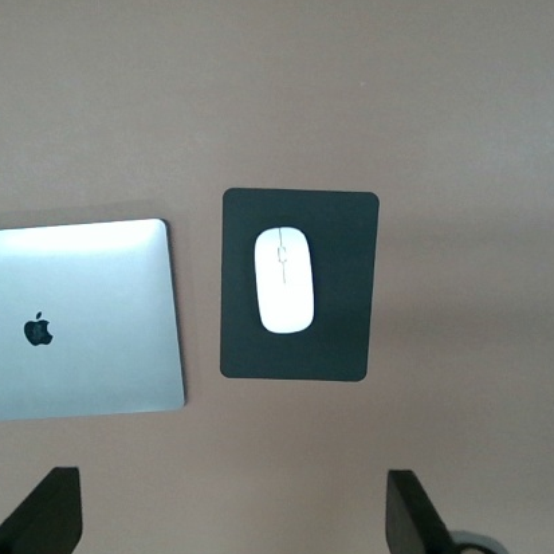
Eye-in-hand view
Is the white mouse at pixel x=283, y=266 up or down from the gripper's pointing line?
Up.
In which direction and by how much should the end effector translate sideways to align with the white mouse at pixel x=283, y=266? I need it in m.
Right 0.028 m.
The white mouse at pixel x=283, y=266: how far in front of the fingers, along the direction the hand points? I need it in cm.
37.7 cm.
